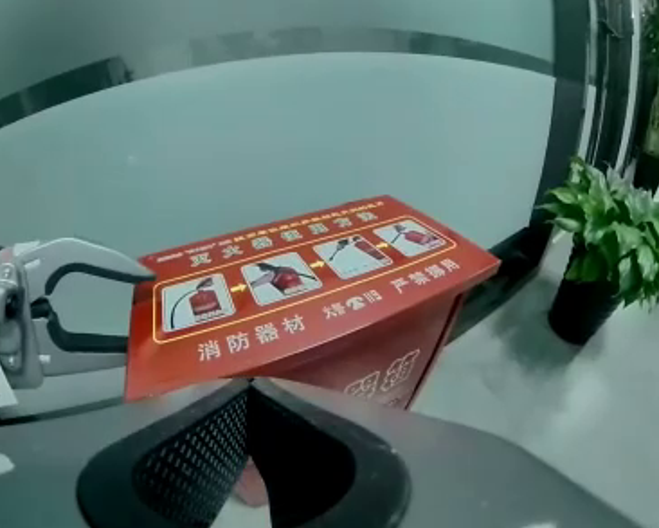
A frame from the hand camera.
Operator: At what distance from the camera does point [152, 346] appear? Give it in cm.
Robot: 16.5 cm
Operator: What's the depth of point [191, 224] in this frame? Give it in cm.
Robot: 38.7 cm
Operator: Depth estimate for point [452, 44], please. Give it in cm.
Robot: 49.1 cm
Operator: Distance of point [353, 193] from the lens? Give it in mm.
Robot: 531 mm
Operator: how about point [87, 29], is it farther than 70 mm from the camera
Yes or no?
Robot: yes
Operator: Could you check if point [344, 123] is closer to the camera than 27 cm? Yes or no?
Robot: no
